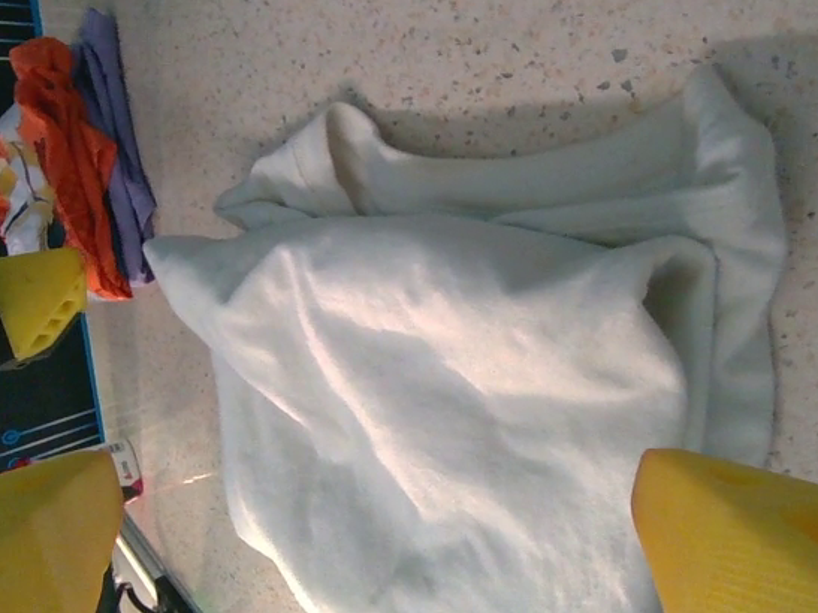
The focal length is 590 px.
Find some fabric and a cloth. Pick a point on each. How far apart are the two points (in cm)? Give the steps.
Fabric: pixel (77, 156), depth ≈ 42.5 cm
Cloth: pixel (456, 346), depth ≈ 16.8 cm
Offset across the image ≈ 25.9 cm
Depth offset = 42.5 - 16.8 = 25.7 cm
Straight-line distance = sqrt(offset across the image^2 + depth offset^2) = sqrt(25.9^2 + 25.7^2) = 36.5 cm
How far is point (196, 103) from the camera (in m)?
0.36
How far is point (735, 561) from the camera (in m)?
0.07
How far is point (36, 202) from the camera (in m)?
0.51
